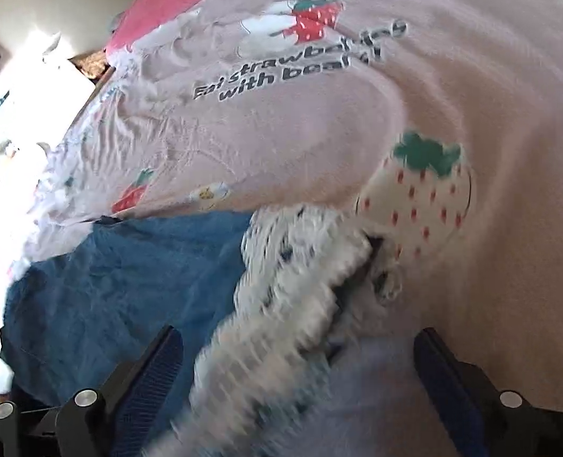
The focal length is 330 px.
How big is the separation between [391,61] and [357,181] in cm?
10.9

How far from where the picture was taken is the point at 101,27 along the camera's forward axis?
1.85m

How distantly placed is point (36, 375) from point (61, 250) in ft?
0.61

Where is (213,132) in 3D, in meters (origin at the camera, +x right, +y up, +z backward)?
(-0.063, 0.089, -0.288)

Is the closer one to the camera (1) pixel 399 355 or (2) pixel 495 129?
(1) pixel 399 355

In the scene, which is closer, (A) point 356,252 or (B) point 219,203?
(A) point 356,252

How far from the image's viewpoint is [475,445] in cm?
5.5

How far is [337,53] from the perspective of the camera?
0.810ft

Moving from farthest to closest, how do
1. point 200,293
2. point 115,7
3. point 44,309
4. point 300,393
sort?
point 115,7 > point 44,309 > point 200,293 > point 300,393

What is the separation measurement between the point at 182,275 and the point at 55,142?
171.7 centimetres

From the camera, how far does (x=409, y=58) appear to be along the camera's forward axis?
19.3cm

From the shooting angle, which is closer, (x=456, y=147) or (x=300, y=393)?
(x=300, y=393)

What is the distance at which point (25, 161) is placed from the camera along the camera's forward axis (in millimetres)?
1226

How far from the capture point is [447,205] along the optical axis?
0.13 meters

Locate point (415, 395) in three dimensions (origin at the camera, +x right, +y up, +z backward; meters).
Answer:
(0.050, -0.063, -0.103)

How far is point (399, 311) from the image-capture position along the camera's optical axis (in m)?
0.12

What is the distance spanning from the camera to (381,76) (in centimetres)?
20.1

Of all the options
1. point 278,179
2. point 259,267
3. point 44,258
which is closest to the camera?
point 259,267

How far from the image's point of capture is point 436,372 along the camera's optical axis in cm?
8.4

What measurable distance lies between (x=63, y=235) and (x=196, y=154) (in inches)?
11.78

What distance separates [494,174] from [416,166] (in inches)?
1.52

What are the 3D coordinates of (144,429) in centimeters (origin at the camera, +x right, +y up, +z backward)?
(-4.1, -5.8, -7.5)

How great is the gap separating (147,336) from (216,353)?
10.4cm
